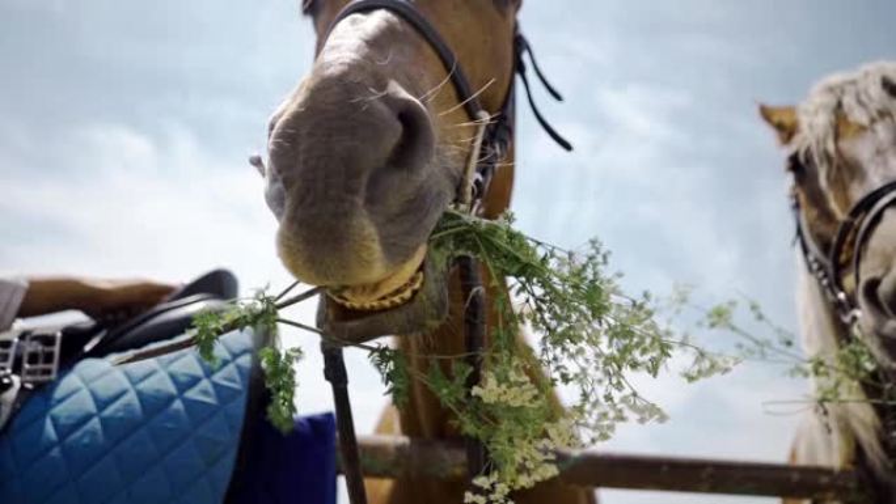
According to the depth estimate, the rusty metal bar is 2.2 meters from the camera.
